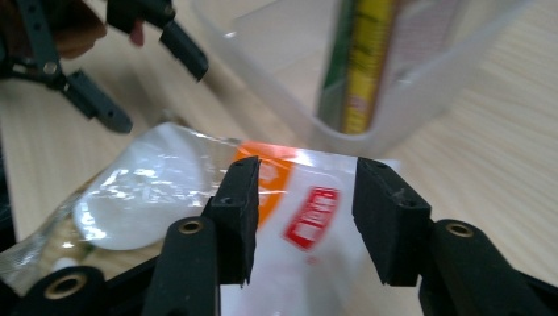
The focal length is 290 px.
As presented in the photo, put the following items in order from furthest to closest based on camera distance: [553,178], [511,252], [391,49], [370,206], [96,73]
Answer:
[96,73]
[553,178]
[511,252]
[391,49]
[370,206]

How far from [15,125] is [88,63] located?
0.09 m

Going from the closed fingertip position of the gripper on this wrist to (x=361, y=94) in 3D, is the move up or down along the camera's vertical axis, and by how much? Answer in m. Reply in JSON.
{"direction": "up", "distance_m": 0.043}

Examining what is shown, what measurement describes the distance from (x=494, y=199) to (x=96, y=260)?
0.26 meters

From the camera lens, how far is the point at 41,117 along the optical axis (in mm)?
266

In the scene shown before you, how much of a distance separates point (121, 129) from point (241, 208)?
131 millimetres

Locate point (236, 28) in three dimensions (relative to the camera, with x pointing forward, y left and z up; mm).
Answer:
(226, 33, 102)

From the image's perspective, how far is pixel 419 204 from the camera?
0.232ft

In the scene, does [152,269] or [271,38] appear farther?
[271,38]

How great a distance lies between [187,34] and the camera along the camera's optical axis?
0.21 m

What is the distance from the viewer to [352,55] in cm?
15.4

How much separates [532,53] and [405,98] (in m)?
0.21

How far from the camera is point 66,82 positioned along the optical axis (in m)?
0.16

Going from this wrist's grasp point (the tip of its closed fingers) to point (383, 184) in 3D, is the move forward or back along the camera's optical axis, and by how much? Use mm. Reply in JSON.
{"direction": "back", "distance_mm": 30}

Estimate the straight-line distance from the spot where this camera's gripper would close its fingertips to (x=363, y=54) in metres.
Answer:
0.08

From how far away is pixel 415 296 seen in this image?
0.16 metres

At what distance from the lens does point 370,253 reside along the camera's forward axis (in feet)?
0.28

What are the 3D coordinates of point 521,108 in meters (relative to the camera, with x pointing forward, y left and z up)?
(0.232, -0.199, 0.040)

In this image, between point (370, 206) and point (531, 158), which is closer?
point (370, 206)

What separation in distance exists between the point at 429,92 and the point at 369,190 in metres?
0.12

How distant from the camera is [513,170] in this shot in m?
0.20

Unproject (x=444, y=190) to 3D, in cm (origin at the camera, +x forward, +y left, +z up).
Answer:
(19.6, -11.4, -2.2)

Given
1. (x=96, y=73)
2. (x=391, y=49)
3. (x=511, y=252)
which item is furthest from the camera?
(x=96, y=73)

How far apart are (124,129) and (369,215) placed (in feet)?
0.48

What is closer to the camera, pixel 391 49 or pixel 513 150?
pixel 391 49

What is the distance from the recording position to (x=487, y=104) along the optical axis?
0.24 metres

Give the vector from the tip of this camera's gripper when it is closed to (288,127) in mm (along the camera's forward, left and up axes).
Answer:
(120, 0, 31)
